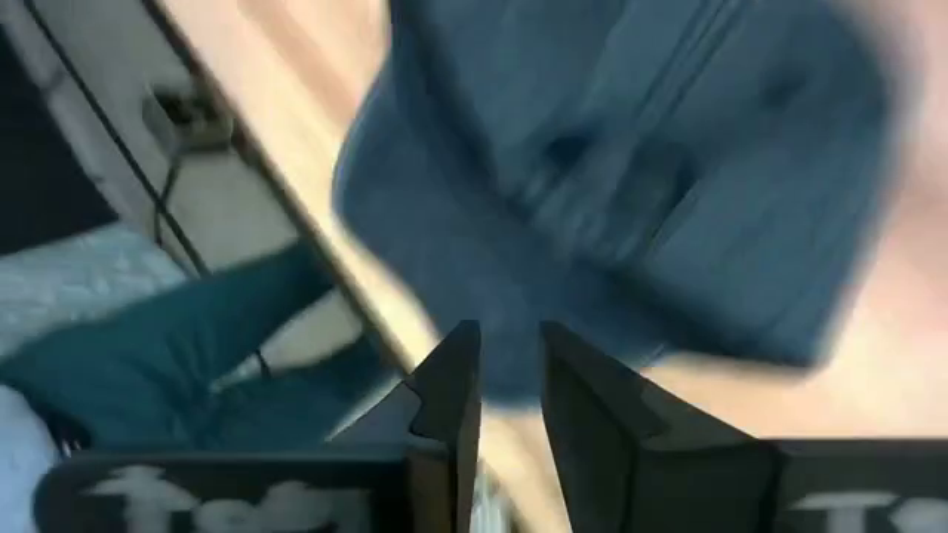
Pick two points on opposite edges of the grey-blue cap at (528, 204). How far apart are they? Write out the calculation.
True size: about 27.3 cm
Opposite edges: (334, 204), (882, 204)
Size in the image = 882 - 334 = 548 px
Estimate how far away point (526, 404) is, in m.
0.278
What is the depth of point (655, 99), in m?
0.193
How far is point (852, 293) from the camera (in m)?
0.186
